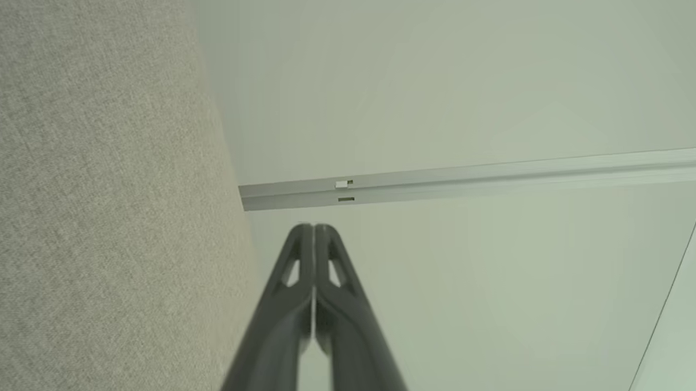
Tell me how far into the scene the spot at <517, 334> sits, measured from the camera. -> 1.021 meters
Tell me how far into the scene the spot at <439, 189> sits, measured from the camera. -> 0.828 meters
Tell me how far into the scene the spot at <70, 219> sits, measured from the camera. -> 0.180 meters
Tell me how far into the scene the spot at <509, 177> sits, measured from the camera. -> 0.811 meters
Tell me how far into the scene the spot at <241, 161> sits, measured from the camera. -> 0.794 meters
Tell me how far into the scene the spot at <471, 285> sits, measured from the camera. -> 0.950 meters
